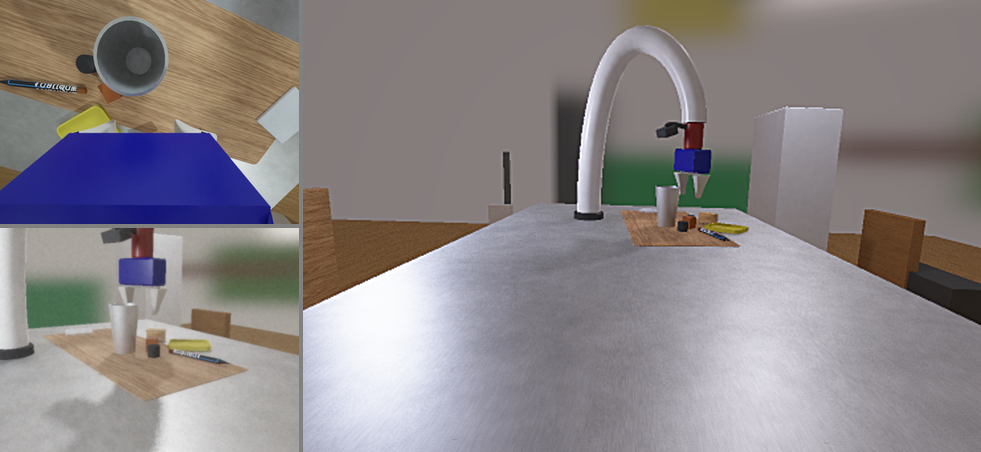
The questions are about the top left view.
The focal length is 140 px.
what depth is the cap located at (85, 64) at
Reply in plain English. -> The cap located at (85, 64) appears at a camera distance of 205 millimeters.
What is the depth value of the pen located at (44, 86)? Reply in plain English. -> The distance between the lens and the pen located at (44, 86) is 230 millimeters.
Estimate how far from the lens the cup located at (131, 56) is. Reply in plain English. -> The cup located at (131, 56) appears at a camera distance of 221 millimeters.
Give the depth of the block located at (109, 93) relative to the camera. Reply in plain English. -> Looking through the camera, the block located at (109, 93) is about 215 millimeters away.
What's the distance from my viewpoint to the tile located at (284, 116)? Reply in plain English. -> The estimated depth of the tile located at (284, 116) from the camera is 259 millimeters.
